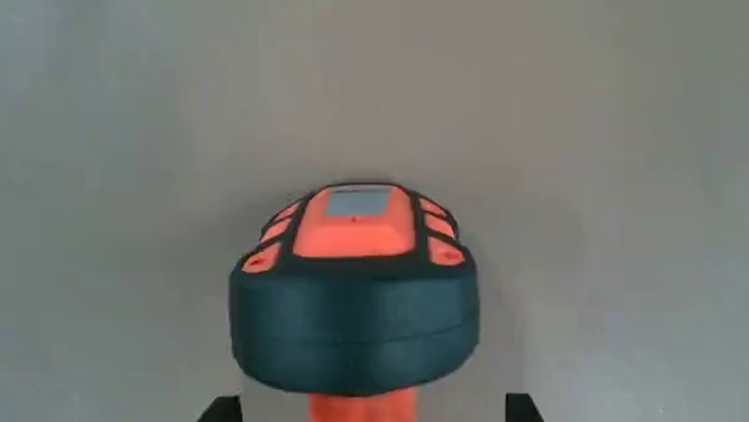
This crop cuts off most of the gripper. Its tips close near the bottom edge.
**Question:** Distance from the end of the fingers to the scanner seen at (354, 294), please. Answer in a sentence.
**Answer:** The gap between the jaw tips and the scanner seen at (354, 294) is about 58 millimeters.

